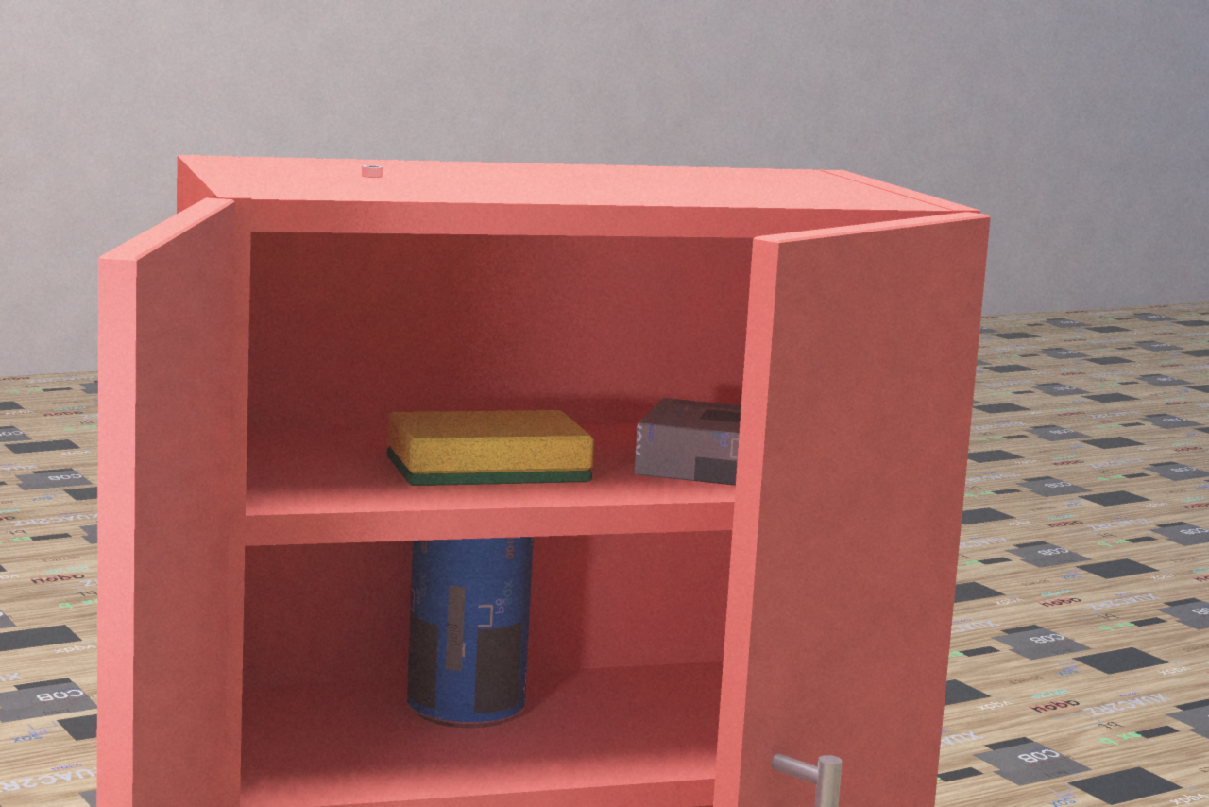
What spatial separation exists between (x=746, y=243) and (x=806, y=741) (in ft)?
1.087

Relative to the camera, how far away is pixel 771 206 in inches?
41.12

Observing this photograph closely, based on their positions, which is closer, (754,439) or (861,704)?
(754,439)

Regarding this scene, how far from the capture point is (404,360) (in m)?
1.180

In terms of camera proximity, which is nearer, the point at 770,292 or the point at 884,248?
the point at 770,292

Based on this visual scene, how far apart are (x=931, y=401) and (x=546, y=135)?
284.6 cm

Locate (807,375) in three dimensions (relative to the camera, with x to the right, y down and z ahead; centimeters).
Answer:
(9.2, -1.3, 95.9)

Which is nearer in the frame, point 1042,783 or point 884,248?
point 884,248

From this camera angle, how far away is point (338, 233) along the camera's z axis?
1.153m

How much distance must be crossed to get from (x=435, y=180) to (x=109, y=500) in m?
0.328

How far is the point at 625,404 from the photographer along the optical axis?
1.225 meters

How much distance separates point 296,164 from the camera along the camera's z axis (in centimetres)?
110.8

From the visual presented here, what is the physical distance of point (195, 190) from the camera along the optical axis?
103.9cm

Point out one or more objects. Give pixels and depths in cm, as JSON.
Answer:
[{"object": "sponge", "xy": [489, 447], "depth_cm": 106.9}, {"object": "can", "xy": [469, 629], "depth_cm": 113.4}]

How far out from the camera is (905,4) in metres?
4.219

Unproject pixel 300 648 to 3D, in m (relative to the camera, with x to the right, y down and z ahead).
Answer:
(-0.173, 0.140, 1.199)

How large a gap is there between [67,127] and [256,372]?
2.346 meters

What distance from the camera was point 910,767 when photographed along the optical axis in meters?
1.100
